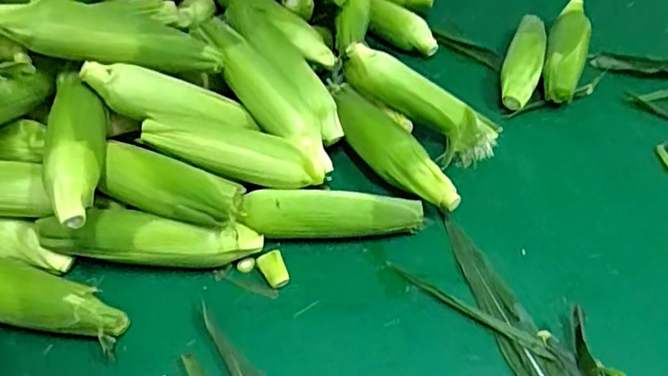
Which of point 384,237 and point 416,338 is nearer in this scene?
point 416,338

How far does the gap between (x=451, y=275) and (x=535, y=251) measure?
0.115 metres

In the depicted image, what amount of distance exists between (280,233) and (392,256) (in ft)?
0.417

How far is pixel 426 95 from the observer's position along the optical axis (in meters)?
0.709

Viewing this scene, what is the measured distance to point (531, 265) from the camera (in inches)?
25.20

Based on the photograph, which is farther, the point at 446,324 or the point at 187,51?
the point at 187,51

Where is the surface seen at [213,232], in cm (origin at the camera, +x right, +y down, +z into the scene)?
(-12.2, 4.5, 58.4)

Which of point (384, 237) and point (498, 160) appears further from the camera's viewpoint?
point (498, 160)

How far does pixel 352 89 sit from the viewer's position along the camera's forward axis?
29.75 inches

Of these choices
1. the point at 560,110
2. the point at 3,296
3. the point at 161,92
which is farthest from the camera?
the point at 560,110

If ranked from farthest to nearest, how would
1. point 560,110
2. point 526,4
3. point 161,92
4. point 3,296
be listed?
point 526,4
point 560,110
point 161,92
point 3,296

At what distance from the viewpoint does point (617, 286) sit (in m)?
0.624

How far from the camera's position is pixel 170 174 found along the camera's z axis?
1.911 ft

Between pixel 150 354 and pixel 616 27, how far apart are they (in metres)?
0.887

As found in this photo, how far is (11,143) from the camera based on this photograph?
60.2cm

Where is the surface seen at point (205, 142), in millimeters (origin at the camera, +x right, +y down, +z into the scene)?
(-135, -48, 607)

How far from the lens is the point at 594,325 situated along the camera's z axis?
0.583m

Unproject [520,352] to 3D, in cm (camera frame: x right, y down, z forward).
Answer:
(17.9, 15.8, 55.1)

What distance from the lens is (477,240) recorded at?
66.2 centimetres

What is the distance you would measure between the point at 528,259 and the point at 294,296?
0.877ft

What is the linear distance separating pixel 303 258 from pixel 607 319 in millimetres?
325

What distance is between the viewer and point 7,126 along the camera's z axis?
2.001 ft

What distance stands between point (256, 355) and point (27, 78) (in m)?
0.373
